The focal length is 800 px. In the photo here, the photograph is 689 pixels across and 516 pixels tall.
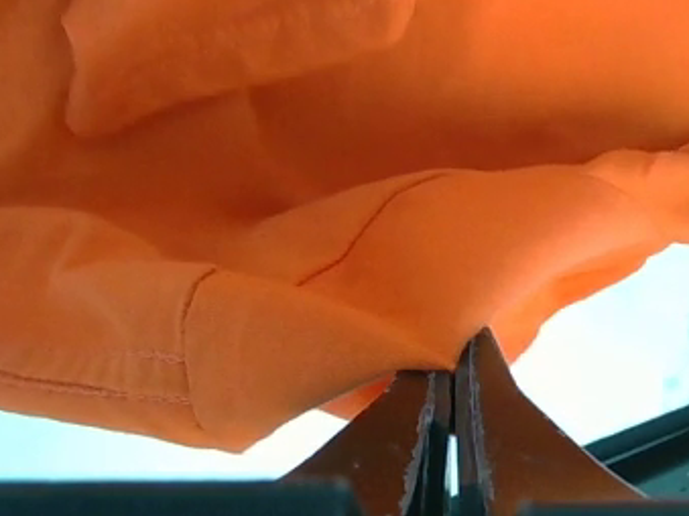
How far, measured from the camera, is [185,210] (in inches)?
8.50

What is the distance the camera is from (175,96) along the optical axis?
20.6 cm

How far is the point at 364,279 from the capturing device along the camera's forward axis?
16.6cm

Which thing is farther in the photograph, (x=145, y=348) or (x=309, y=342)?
(x=145, y=348)

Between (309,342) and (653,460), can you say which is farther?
(653,460)

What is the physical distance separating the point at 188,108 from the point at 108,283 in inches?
2.19

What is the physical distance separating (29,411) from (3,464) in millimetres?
67

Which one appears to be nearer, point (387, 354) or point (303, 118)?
point (387, 354)

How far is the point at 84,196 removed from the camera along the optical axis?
209 mm

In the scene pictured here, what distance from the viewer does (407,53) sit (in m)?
0.230

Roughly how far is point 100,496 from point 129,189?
184 mm

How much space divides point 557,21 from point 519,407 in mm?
182

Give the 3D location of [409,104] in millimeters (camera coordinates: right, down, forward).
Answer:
(20, -46, 237)

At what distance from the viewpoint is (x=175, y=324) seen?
0.168 meters

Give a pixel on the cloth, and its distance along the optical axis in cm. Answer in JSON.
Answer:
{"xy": [411, 57], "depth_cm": 23.1}

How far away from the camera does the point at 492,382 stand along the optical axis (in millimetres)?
110

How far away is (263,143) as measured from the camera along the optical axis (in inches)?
8.76

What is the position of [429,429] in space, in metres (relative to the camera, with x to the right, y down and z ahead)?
(0.010, 0.020, 0.094)
